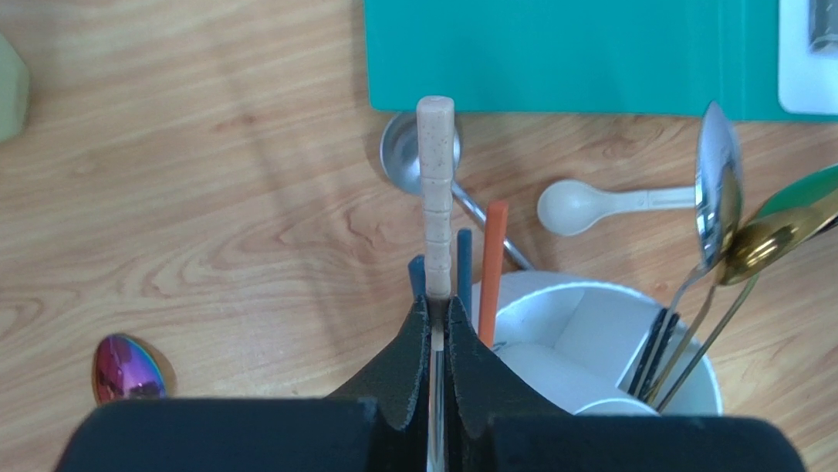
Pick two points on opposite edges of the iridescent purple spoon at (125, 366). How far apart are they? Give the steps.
True size ≈ 3.3 cm
Edges: (92, 371), (157, 363)
Size in the image = √((157 - 92)² + (371 - 363)²) = 65 px
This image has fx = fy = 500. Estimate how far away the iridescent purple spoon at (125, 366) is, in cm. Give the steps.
Depth = focal length × true size / size in the image = 500 × 3.3 / 65 = 25.4 cm
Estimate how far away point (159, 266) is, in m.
0.274
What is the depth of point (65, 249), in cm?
26.4
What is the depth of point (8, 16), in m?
0.253
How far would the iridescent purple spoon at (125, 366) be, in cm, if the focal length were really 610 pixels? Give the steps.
Depth = focal length × true size / size in the image = 610 × 3.3 / 65 = 31.0 cm
